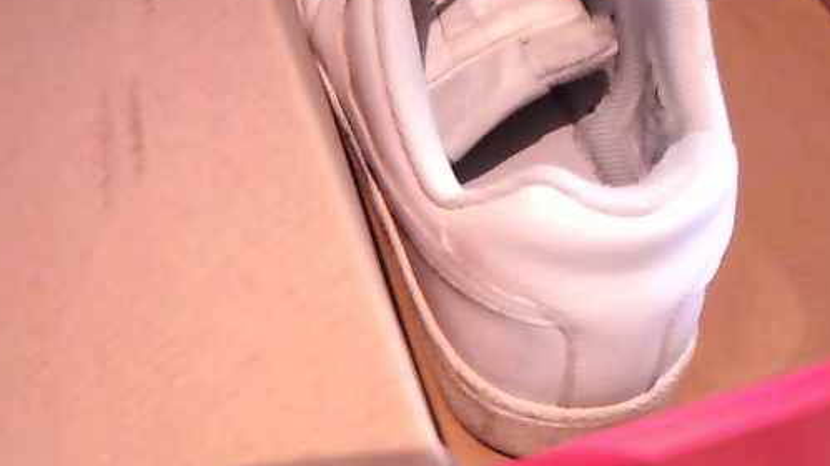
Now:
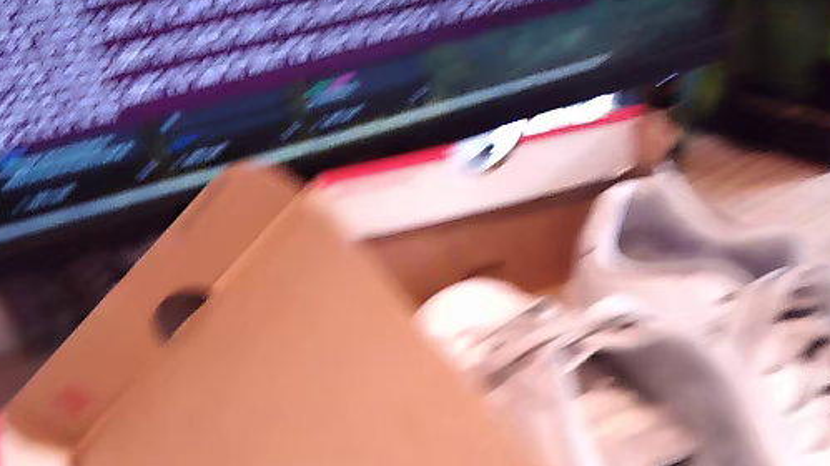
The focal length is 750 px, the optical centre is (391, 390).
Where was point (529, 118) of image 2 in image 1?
out of view
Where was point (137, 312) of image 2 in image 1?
out of view
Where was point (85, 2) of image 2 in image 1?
out of view
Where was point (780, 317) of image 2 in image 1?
out of view
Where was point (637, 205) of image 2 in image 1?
out of view
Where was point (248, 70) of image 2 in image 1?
out of view
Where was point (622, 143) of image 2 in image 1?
out of view
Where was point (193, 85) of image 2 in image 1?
out of view
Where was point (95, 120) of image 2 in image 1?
out of view
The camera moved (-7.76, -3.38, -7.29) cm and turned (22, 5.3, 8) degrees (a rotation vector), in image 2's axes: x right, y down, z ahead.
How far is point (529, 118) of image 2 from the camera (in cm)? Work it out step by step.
Match in image 1: out of view, so can't triangulate
Estimated depth ≈ 46.8 cm
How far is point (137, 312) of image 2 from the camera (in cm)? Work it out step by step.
Match in image 1: out of view, so can't triangulate
Estimated depth ≈ 39.3 cm
